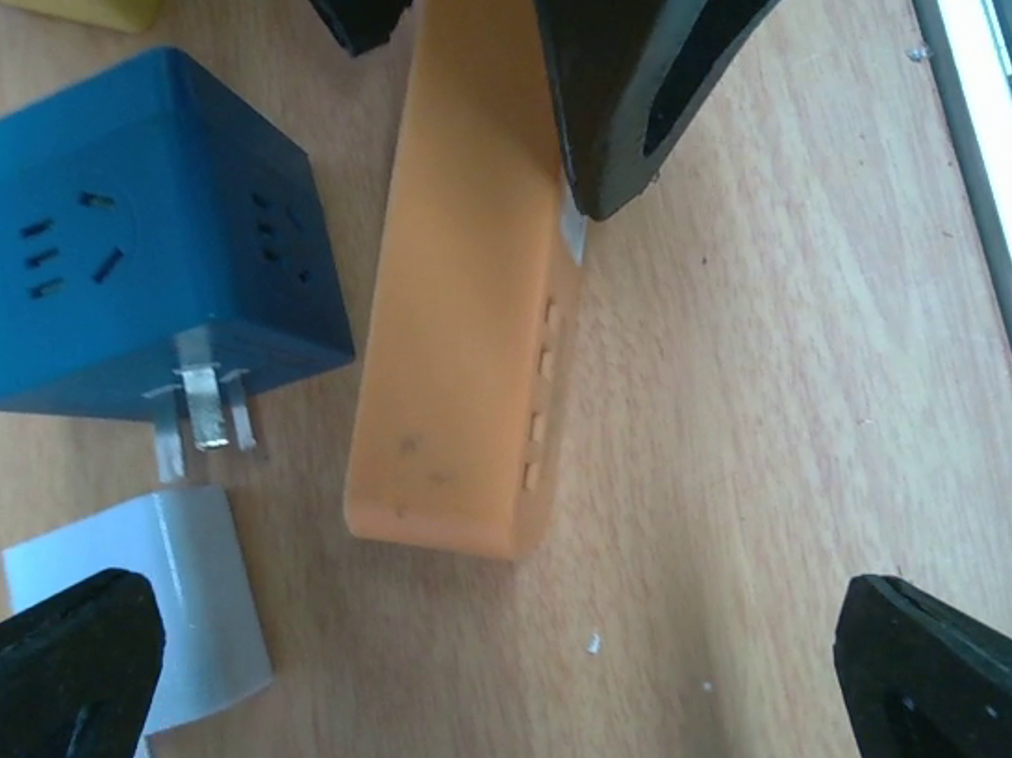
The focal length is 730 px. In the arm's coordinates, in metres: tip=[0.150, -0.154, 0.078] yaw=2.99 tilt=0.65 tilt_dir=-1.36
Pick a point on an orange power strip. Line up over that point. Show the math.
Orange power strip: pixel (466, 290)
Where the gripper would land: (582, 552)
Offset right in the image ≈ -0.013 m
Offset up in the image ≈ 0.050 m
Image right, in the arm's axes = (cos(yaw), sin(yaw)) = (cos(2.99), sin(2.99)) = (-0.989, 0.151)
Image up, in the arm's axes = (-sin(yaw), cos(yaw)) = (-0.151, -0.989)
Move = offset right × image right + offset up × image up = -0.013 × (-0.989, 0.151) + 0.050 × (-0.151, -0.989) = (0.005, -0.051) m
Target = tip + move = (0.150, -0.154) + (0.005, -0.051) = (0.155, -0.205) m
Distance to move = √(0.005² + (-0.051)²) = 0.051 m
Lined up before the move (within 0.02 m)? 0.051 ≥ 0.02, so no
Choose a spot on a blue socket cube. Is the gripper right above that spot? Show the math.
Blue socket cube: pixel (132, 234)
Where the gripper would land: (582, 552)
Offset right in the image ≈ -0.075 m
Offset up in the image ≈ 0.060 m
Image right, in the arm's axes = (cos(yaw), sin(yaw)) = (cos(2.99), sin(2.99)) = (-0.989, 0.151)
Image up, in the arm's axes = (-sin(yaw), cos(yaw)) = (-0.151, -0.989)
Move = offset right × image right + offset up × image up = -0.075 × (-0.989, 0.151) + 0.060 × (-0.151, -0.989) = (0.065, -0.071) m
Target = tip + move = (0.150, -0.154) + (0.065, -0.071) = (0.215, -0.225) m
Distance to move = √(0.065² + (-0.071)²) = 0.096 m
Lined up (within 0.02 m)? 0.096 ≥ 0.02, so no
